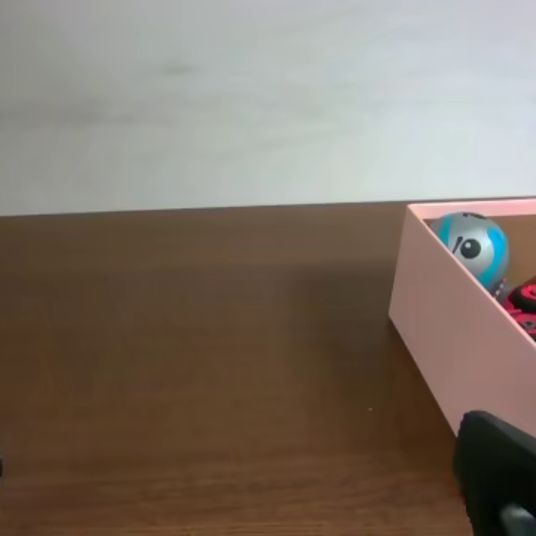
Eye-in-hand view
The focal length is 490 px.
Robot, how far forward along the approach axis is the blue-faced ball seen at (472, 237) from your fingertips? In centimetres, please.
Roughly 22.7 centimetres ahead of the tips.
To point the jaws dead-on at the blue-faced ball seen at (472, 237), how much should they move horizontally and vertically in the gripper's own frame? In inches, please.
Move 6.3 inches to the right and 2.0 inches down.
